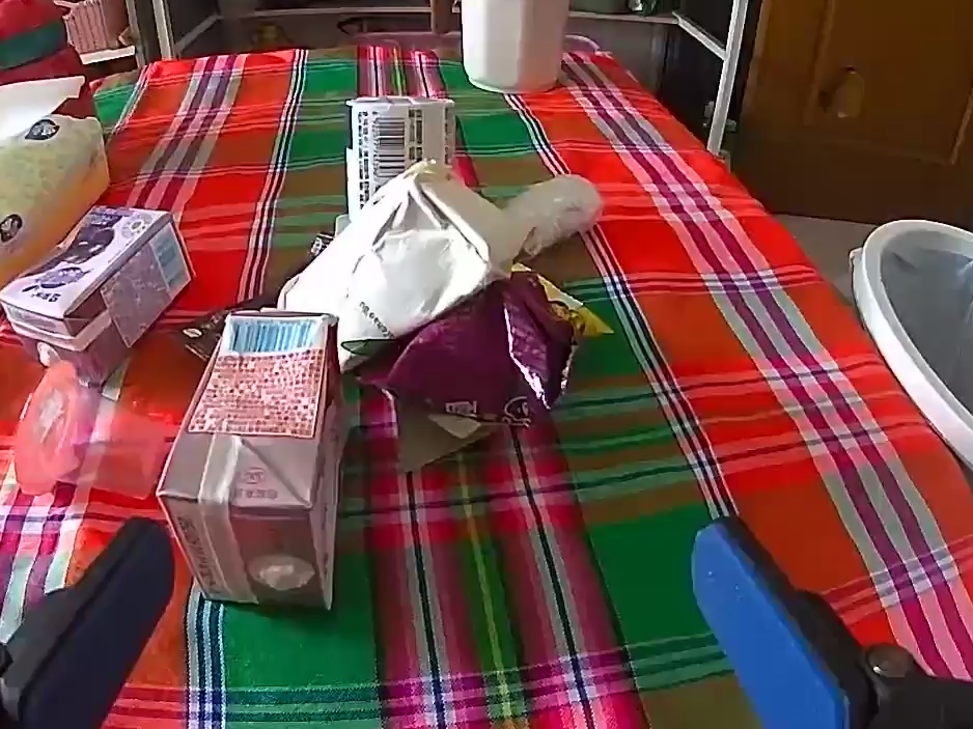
The purple wrapper at (x=493, y=353) width (millimetres)? Just the number.
53
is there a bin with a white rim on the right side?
Yes, a white-rimmed bin is at the right edge.
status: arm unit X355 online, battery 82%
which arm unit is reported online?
The arm unit online is X355.
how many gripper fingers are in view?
two
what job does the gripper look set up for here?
clearing trash off the table
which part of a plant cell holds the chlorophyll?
the chloroplasts
